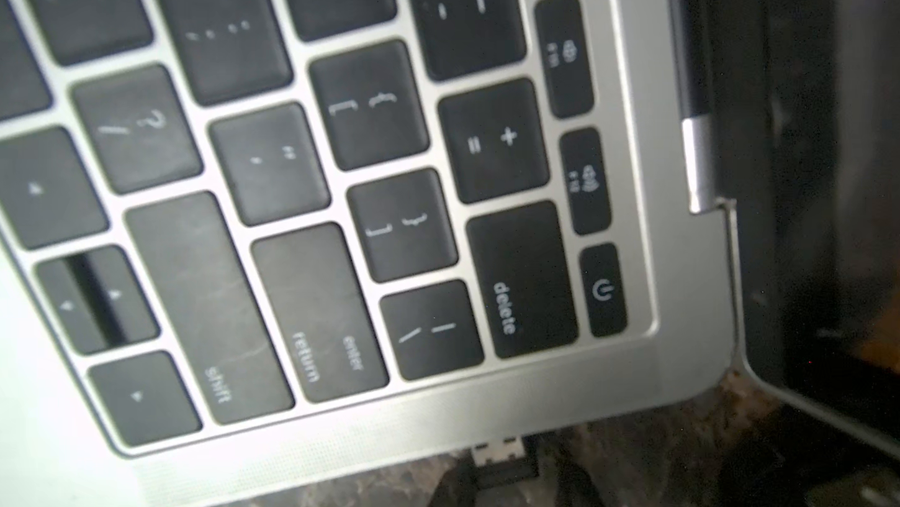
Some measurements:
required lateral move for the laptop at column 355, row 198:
left
